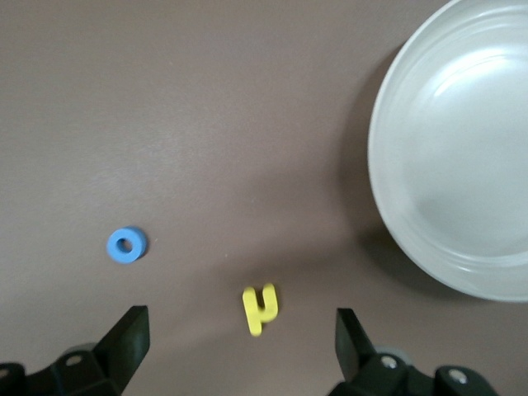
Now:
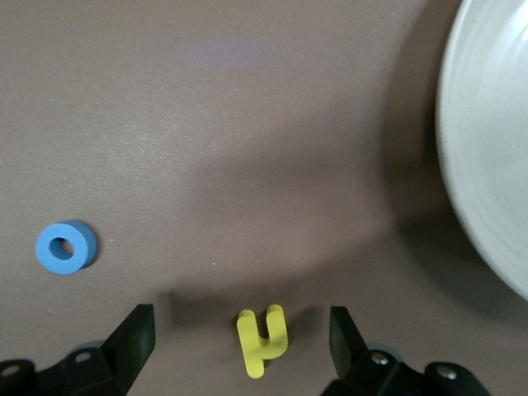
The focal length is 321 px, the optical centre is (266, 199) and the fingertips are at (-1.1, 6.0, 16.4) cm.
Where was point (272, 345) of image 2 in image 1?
[267, 312]
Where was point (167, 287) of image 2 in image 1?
[194, 272]
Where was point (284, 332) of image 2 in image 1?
[275, 302]
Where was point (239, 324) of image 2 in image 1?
[244, 297]
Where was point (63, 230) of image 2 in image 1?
[125, 233]
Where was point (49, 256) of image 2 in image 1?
[115, 251]
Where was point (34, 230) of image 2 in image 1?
[105, 233]
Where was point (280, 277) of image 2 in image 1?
[272, 264]
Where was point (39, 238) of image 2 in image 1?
[109, 239]
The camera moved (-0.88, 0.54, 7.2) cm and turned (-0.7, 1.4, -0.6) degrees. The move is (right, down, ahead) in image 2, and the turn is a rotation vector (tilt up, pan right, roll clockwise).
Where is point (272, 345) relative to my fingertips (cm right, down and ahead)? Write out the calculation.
In image 1: (267, 312)
Lens distortion: small
Without the rotation = (267, 312) rotated by (0.7, -1.4, 0.6) degrees = (258, 308)
Parallax in y = 308 − 345 = -37 px
Pixels from centre = 308 − 199 = 109 px
Depth = (focal length × move down − pixels from centre × move ahead) ÷ parallax = (321 × 0.54 − 109 × 7.2) ÷ (-37) = (173.34 − 784.8) ÷ (-37) = -611.46 ÷ (-37) = 16.5 cm
Right of the camera = (x − centre x) × depth ÷ focal length = (272 − 266) × 16.5 ÷ 321 = 0.3 cm
Down from the camera = (y − centre y) × depth ÷ focal length = (345 − 199) × 16.5 ÷ 321 = 7.5 cm
Offset = (right, down, depth) − fingertips = (0.3, 7.5, 16.5) − (-1.1, 6.0, 16.4) = (1.4, 1.5, 0.1) cm
Between the fingers? maybe
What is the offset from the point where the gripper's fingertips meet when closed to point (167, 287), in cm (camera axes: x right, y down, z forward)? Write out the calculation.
In image 1: (194, 272)
Lens distortion: small
Without the rotation = (194, 272) rotated by (0.7, -1.4, 0.6) degrees = (185, 267)
Parallax in y = 267 − 287 = -20 px
Pixels from centre = 267 − 199 = 68 px
Depth = (focal length × move down − pixels from centre × move ahead) ÷ parallax = (321 × 0.54 − 68 × 7.2) ÷ (-20) = (173.34 − 489.6) ÷ (-20) = -316.26 ÷ (-20) = 15.8 cm
Right of the camera = (x − centre x) × depth ÷ focal length = (167 − 266) × 15.8 ÷ 321 = -4.9 cm
Down from the camera = (y − centre y) × depth ÷ focal length = (287 − 199) × 15.8 ÷ 321 = 4.3 cm
Offset = (right, down, depth) − fingertips = (-4.9, 4.3, 15.8) − (-1.1, 6.0, 16.4) = (-3.8, -1.7, -0.6) cm
Between the fingers? maybe
